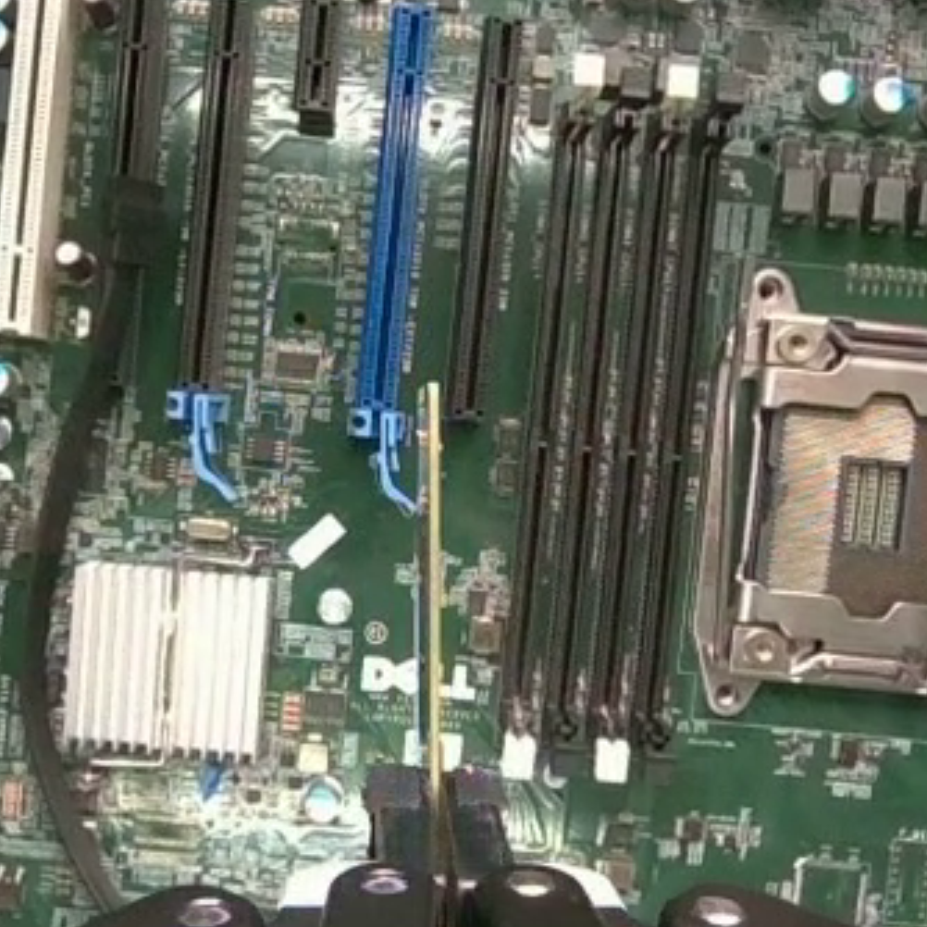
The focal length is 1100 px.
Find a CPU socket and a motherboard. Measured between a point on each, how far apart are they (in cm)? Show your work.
CPU socket: pixel (878, 495), depth ≈ 25.1 cm
Motherboard: pixel (306, 345), depth ≈ 25.3 cm
Gap across the image ≈ 13.6 cm
Depth gap = 25.3 − 25.1 = 0.2 cm
Distance = √(gap across the image² + depth gap²) = √(13.6² + 0.2²) = 13.6 cm
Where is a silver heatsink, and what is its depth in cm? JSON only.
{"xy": [162, 661], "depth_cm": 24.8}
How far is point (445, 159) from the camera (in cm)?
25.1
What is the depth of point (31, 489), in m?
0.26
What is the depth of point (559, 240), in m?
0.25
